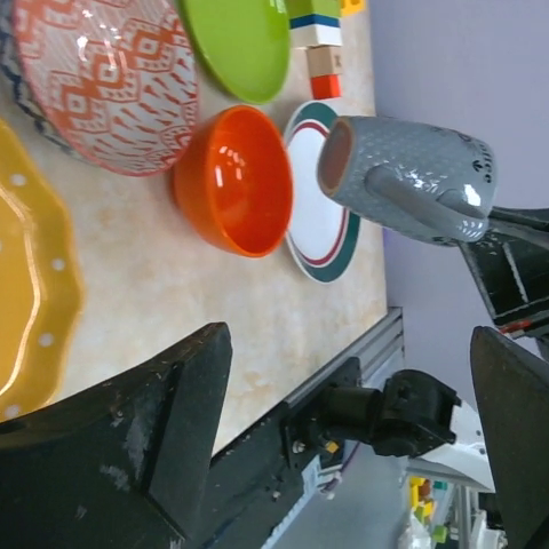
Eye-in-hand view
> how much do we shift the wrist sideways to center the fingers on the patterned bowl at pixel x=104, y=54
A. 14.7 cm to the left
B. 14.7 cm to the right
A
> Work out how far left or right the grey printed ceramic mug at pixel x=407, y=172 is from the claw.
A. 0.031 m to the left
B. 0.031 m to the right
B
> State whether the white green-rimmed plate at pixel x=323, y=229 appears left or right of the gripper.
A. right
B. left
B
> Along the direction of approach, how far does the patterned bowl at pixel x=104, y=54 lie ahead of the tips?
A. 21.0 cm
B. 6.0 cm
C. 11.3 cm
A
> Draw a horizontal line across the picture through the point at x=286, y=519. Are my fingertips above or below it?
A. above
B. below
A
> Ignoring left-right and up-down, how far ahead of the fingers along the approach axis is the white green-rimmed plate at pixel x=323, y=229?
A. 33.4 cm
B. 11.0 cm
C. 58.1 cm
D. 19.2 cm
A
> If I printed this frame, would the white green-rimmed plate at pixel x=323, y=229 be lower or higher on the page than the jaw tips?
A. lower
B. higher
B
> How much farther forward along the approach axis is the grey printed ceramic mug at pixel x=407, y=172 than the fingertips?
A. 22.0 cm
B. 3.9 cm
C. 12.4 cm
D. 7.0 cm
C
